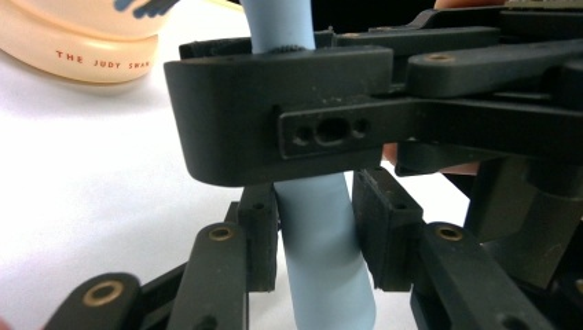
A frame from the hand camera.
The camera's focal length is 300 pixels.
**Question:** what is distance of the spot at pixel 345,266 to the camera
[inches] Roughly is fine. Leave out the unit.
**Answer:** 4

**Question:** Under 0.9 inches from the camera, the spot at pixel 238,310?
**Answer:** nope

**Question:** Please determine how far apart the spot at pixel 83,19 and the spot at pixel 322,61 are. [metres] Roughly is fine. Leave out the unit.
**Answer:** 0.17

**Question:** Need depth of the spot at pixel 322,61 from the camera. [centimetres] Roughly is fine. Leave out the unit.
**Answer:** 4

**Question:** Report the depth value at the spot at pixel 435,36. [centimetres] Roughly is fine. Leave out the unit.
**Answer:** 7

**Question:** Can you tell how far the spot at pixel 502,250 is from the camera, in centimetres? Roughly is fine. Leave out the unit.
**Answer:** 9

